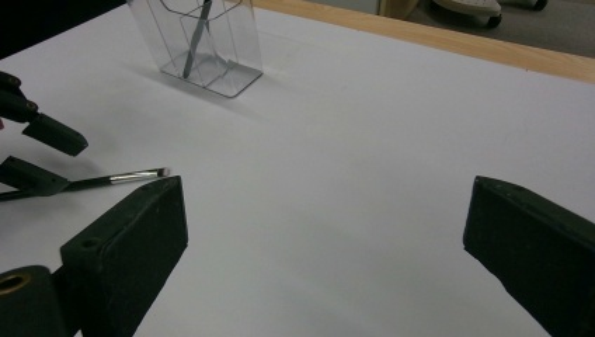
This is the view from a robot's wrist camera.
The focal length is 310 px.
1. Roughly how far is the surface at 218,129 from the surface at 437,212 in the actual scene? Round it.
Roughly 21 centimetres in a straight line.
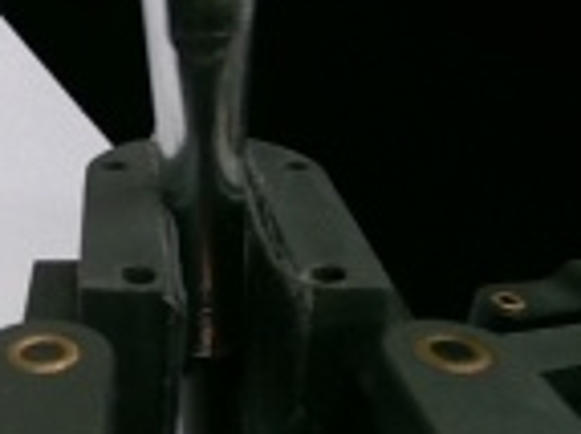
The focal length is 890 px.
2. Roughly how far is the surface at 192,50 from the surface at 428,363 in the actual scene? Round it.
Roughly 3 centimetres in a straight line.
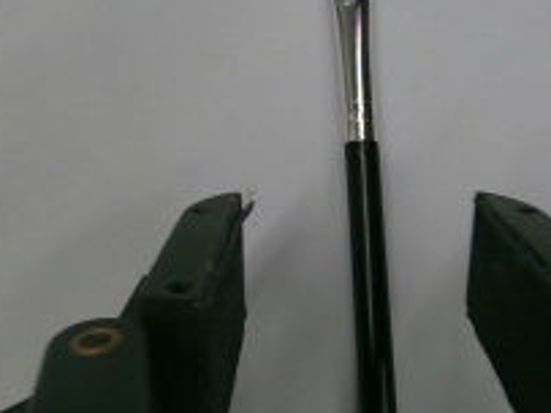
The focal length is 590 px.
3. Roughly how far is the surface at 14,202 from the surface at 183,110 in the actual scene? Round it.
Roughly 4 centimetres in a straight line.
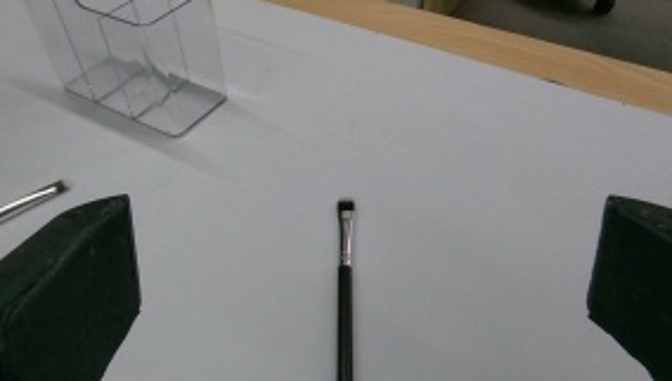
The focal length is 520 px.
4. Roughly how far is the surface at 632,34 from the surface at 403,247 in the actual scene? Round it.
Roughly 165 centimetres in a straight line.
